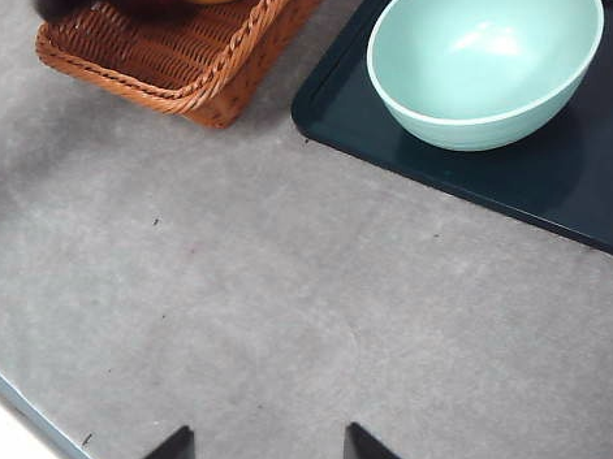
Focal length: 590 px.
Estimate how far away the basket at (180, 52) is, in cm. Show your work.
True size ≈ 17.7 cm
Opposite edges: (42, 61), (275, 61)
Apparent size = 275 - 42 = 233 px
Distance from the camera = focal length × true size / apparent size = 590 × 17.7 / 233 = 44.8 cm
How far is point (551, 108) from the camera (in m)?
0.30
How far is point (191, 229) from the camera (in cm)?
41.2
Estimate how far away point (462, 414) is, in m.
0.30
